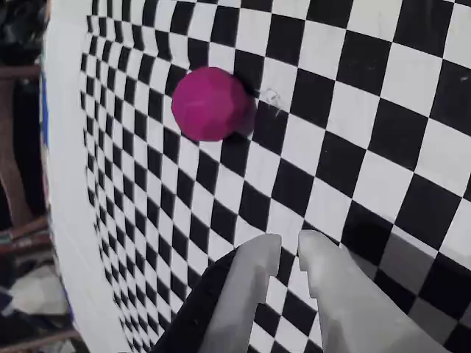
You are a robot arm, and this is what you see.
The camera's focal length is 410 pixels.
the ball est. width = 33mm
